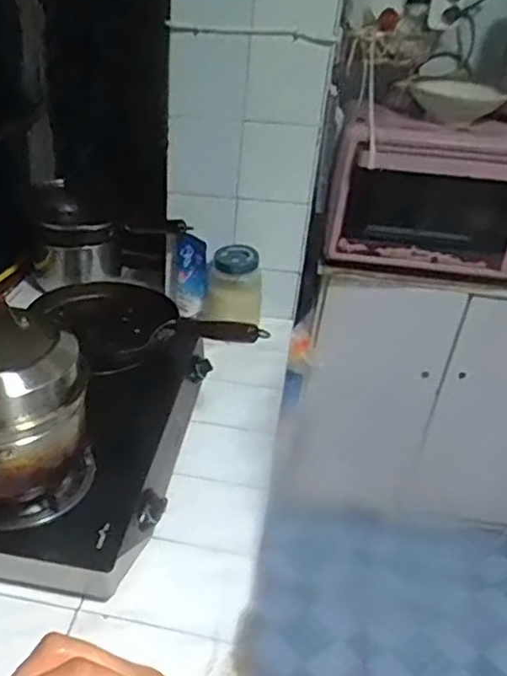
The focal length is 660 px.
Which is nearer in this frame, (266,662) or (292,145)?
(292,145)

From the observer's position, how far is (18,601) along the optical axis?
783 millimetres

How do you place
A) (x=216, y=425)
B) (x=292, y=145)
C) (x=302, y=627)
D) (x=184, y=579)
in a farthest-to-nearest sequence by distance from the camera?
(x=302, y=627), (x=292, y=145), (x=216, y=425), (x=184, y=579)

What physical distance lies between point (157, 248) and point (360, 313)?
0.56 m

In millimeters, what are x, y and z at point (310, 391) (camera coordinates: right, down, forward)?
(156, 152, 1852)

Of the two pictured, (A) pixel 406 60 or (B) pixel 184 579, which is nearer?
(B) pixel 184 579

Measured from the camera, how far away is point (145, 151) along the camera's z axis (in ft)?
4.56

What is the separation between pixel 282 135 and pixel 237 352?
419 mm

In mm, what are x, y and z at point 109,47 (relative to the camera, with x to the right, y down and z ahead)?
(-283, -554, 1334)

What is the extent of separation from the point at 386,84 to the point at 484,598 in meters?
1.38

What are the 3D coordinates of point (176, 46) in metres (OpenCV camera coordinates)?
(-0.148, -0.534, 1.298)

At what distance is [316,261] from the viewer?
160.6 centimetres

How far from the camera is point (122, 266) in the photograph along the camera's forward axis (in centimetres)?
150.8

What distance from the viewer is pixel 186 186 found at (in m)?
1.39

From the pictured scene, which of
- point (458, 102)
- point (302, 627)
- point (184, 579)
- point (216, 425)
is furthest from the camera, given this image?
point (458, 102)

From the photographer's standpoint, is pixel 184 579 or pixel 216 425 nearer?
pixel 184 579

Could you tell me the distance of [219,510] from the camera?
100.0 cm

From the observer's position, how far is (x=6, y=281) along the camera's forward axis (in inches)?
58.41

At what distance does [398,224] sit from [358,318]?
0.26 metres

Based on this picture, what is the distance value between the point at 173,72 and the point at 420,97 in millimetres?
780

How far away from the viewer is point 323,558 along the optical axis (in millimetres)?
1818

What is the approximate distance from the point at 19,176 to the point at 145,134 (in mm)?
298

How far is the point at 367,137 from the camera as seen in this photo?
5.212ft
